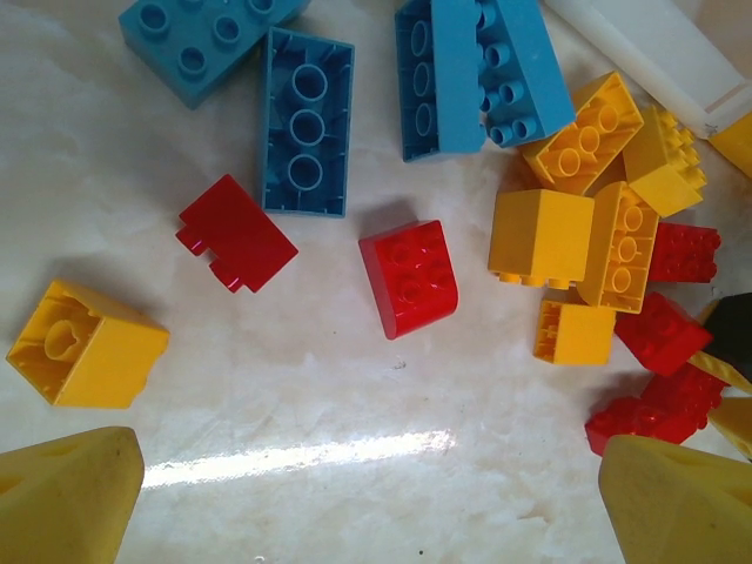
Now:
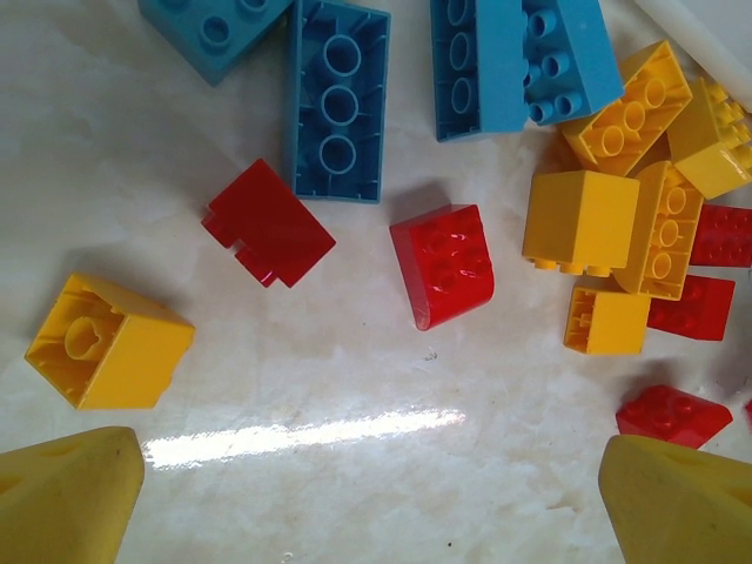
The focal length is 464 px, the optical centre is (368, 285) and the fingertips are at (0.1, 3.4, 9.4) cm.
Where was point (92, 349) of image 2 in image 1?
[70, 350]
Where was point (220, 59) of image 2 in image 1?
[196, 85]
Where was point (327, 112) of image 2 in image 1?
[295, 133]
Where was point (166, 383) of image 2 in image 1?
[140, 385]
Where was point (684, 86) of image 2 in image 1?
[635, 112]
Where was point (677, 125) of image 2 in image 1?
[630, 148]
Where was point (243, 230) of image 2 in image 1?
[212, 240]
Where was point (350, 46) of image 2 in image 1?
[317, 74]
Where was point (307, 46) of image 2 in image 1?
[279, 74]
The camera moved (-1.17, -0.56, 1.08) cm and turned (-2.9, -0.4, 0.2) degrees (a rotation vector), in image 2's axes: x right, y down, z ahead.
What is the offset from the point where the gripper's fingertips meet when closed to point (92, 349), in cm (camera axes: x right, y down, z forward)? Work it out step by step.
Match in image 1: (70, 350)
Lens distortion: small
With the camera's turn undone = (70, 350) rotated by (2.9, 0.4, -0.2) degrees = (76, 327)
Disparity in y = 327 - 349 = -22 px
Pixels from centre = 327 - 285 = 42 px
Depth = (focal length * move down - pixels from centre * move ahead) / disparity = (464 * (-0.56) - 42 * 1.08) / (-22) = (-259.84 - 45.36) / (-22) = -305.2 / (-22) = 13.9 cm
Right of the camera = (x - centre x) * depth / focal length = (92 - 368) * 13.9 / 464 = -8.3 cm
Down from the camera = (y - centre y) * depth / focal length = (349 - 285) * 13.9 / 464 = 1.9 cm
From the fingertips = (right, down, depth) - fingertips = (-8.3, 1.9, 13.9) - (0.1, 3.4, 9.4) = (-8.4, -1.5, 4.5) cm
Between the fingers? no
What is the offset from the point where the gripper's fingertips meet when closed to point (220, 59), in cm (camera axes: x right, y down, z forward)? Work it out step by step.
Match in image 1: (196, 85)
Lens distortion: small
With the camera's turn undone = (196, 85) rotated by (2.9, 0.4, -0.2) degrees = (195, 58)
Disparity in x = 195 - 220 = -25 px
Pixels from centre = 195 - 368 = -173 px
Depth = (focal length * move right - pixels from centre * move ahead) / disparity = (464 * (-1.17) - (-173) * 1.08) / (-25) = (-542.88 - (-186.84)) / (-25) = -356.04 / (-25) = 14.2 cm
Right of the camera = (x - centre x) * depth / focal length = (220 - 368) * 14.2 / 464 = -4.5 cm
Down from the camera = (y - centre y) * depth / focal length = (59 - 285) * 14.2 / 464 = -6.9 cm
From the fingertips = (right, down, depth) - fingertips = (-4.5, -6.9, 14.2) - (0.1, 3.4, 9.4) = (-4.6, -10.3, 4.8) cm
Between the fingers? no
